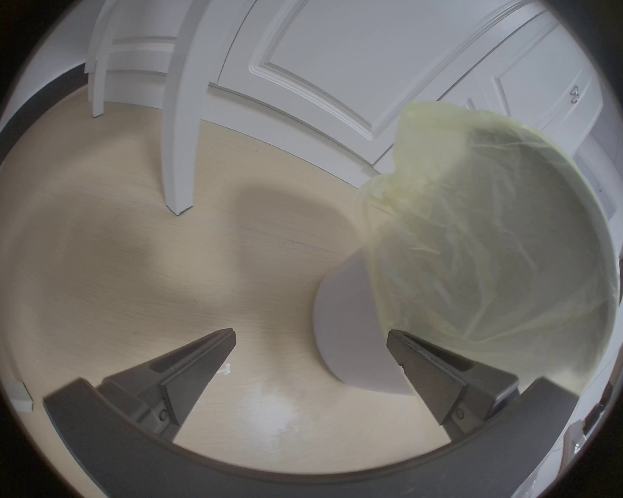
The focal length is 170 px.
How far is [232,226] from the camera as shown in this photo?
201 mm

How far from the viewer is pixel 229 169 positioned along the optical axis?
0.246m

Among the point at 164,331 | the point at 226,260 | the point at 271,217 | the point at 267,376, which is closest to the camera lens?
the point at 164,331

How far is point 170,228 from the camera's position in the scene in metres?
0.154

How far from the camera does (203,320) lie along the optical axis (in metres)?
0.134

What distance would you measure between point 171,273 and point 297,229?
0.178m

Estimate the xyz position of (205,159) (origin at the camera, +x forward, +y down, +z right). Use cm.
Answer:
(22.9, -14.8, -17.3)

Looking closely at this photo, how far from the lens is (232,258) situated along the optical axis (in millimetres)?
181

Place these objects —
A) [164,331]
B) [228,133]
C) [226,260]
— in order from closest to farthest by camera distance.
[164,331] < [226,260] < [228,133]

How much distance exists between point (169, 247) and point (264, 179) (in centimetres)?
19.3

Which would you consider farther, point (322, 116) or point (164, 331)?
point (322, 116)

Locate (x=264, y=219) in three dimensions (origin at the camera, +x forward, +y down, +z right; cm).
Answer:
(23.4, -4.3, -6.7)

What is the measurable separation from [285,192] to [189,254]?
0.630 feet

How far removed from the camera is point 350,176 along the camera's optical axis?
1.472 ft

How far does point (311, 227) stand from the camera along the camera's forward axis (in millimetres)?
280

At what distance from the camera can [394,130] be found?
0.321m

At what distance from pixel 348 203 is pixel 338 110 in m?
0.216

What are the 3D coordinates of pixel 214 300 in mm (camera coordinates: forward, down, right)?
(149, 50, -95)

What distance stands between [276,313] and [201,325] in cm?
7.7

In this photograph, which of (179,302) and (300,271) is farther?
(300,271)

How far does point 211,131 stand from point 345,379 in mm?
470

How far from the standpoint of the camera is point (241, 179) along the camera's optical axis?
9.82 inches

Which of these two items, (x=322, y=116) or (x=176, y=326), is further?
(x=322, y=116)
